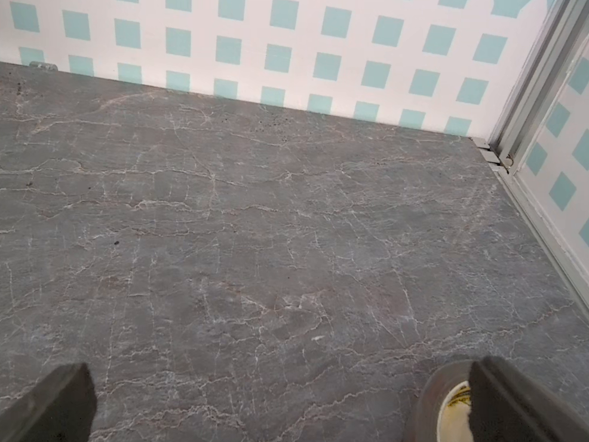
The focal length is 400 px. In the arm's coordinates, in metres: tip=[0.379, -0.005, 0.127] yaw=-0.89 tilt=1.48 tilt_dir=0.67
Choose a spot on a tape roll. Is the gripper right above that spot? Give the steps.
Tape roll: pixel (435, 438)
Spot straight below the gripper: below the image
Gap right in the image ≈ 0.088 m
Gap up in the image ≈ 0.045 m
Image right, in the arm's axes = (cos(yaw), sin(yaw)) = (cos(-0.89), sin(-0.89)) = (0.629, -0.777)
Image up, in the arm's axes = (-sin(yaw), cos(yaw)) = (0.777, 0.629)
Move = gap right × image right + gap up × image up = 0.088 × (0.629, -0.777) + 0.045 × (0.777, 0.629) = (0.090, -0.040) m
New position = tip + move = (0.379, -0.005) + (0.090, -0.040) = (0.469, -0.045) m
Distance to move = √(0.090² + (-0.040)²) = 0.098 m
Lined up (within 0.02 m)? 0.098 ≥ 0.02, so no
